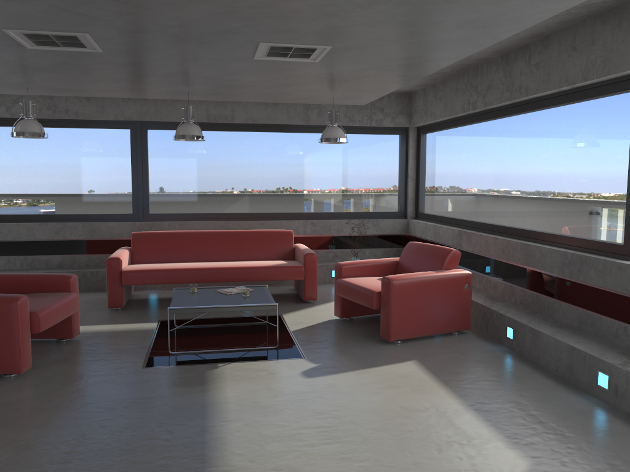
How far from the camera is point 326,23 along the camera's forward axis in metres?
3.62

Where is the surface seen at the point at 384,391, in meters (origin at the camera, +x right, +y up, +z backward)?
(0.53, -1.19, -4.16)

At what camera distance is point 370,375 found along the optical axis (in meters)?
4.50

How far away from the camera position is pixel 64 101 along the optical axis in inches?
306

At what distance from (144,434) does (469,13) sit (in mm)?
3333

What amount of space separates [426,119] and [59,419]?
6350mm

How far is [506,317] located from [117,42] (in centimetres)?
422

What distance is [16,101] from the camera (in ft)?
25.1

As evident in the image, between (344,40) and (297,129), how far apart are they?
4520 mm

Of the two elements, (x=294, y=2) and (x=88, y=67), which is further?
(x=88, y=67)

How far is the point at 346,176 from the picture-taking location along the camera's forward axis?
8831 mm

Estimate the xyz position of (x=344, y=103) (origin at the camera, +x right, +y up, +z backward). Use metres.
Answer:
(0.40, 1.80, -7.42)

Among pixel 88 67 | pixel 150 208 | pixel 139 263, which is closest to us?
pixel 88 67

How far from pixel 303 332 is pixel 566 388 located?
8.46ft

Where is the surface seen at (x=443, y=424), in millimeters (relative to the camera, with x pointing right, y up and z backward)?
(849, -1249, -3613)

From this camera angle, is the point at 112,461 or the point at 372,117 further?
the point at 372,117

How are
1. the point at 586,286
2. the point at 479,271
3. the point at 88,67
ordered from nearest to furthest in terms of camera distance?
the point at 586,286 < the point at 88,67 < the point at 479,271

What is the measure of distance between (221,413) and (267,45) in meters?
2.76

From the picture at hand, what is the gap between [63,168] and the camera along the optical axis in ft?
26.3

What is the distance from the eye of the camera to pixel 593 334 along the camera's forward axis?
184 inches

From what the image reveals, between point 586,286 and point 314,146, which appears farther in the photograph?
point 314,146

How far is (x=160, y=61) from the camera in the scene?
479 centimetres

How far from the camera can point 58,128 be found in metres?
7.93
